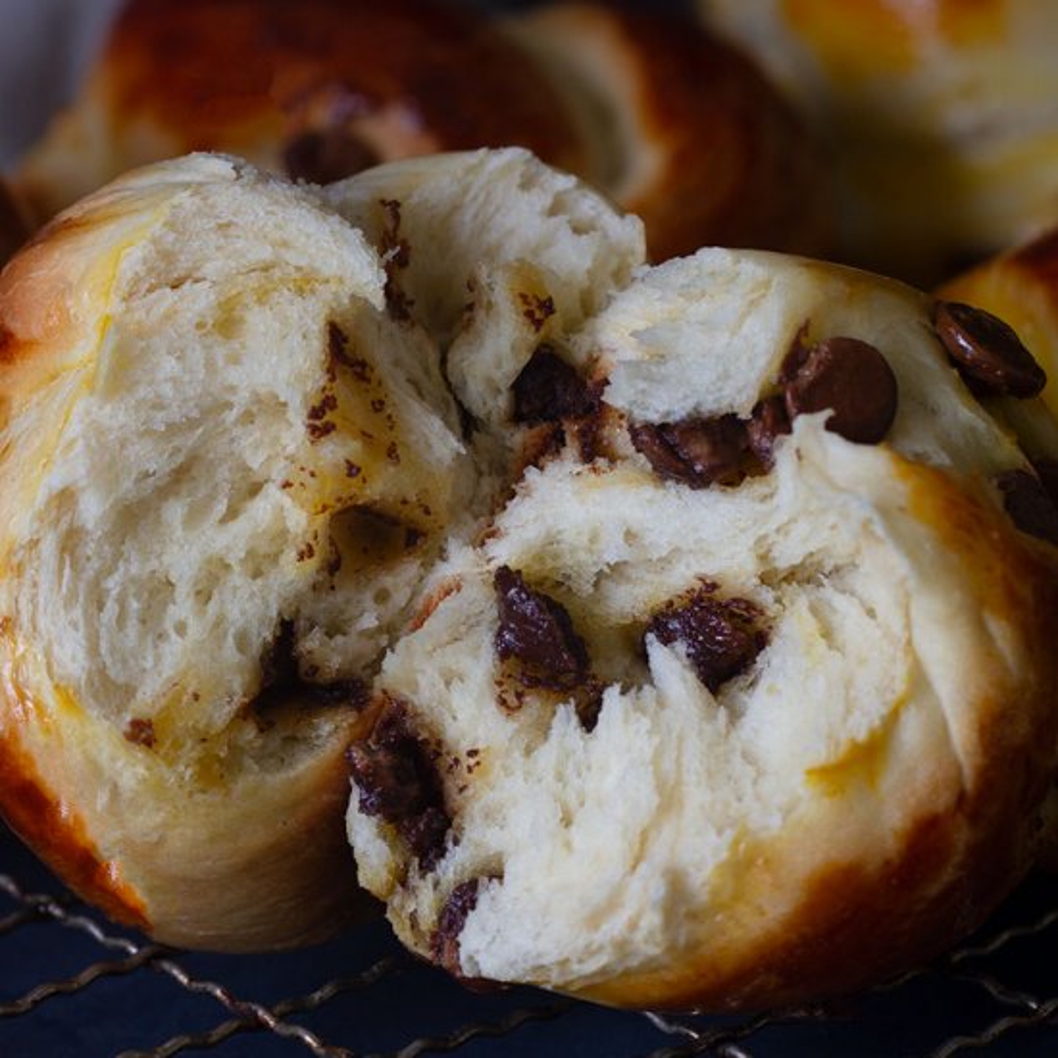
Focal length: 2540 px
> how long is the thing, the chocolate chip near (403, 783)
0.5 inches.
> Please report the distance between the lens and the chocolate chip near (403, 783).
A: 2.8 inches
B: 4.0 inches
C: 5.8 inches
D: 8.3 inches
D: 8.3 inches
